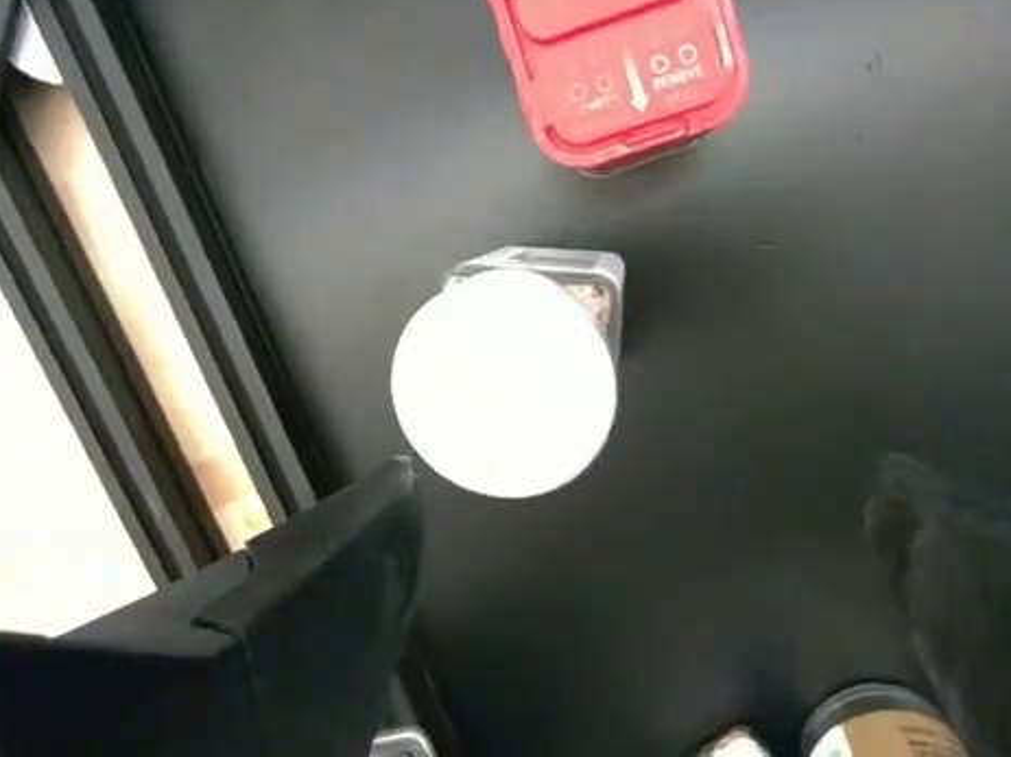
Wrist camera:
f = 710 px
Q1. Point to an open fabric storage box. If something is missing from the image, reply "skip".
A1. skip

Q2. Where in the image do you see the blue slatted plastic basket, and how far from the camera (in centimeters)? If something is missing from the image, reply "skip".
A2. skip

Q3. red box visible?
A3. yes

Q4. Does a 6 centimeters opening suffice to grasp the white lid across its width? If something is missing from the image, reply "skip".
A4. yes

